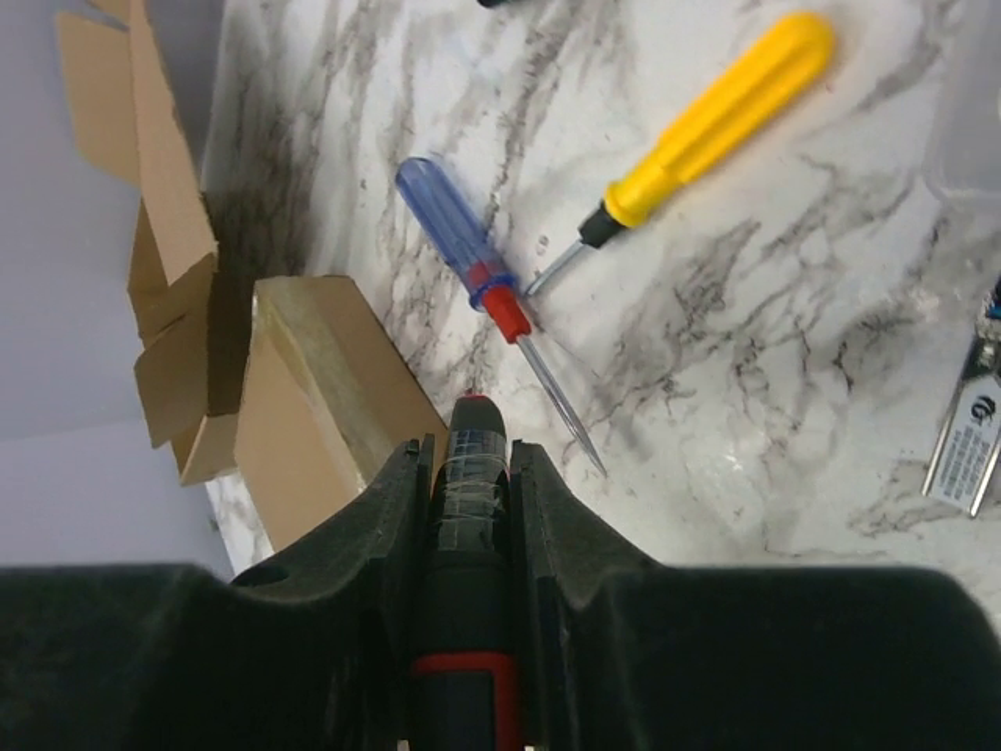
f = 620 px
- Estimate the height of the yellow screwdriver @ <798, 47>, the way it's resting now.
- 1.7 cm
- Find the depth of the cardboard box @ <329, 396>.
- 33.4 cm
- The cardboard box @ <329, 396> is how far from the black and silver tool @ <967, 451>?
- 27.9 cm
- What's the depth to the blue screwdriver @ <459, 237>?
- 29.1 cm
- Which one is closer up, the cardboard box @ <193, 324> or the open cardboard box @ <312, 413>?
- the open cardboard box
